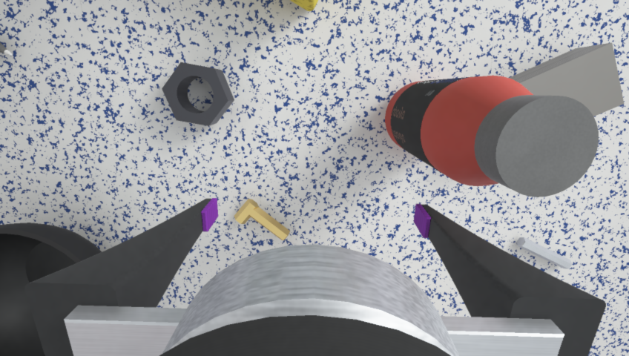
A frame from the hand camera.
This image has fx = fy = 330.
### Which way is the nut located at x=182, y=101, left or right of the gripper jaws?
left

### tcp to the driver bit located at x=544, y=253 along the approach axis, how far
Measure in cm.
5.2

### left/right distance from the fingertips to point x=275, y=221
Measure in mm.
left 27

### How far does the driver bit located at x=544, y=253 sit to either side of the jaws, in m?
right 0.156

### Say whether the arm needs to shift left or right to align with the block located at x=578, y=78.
right

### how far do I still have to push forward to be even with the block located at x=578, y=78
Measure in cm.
4.1

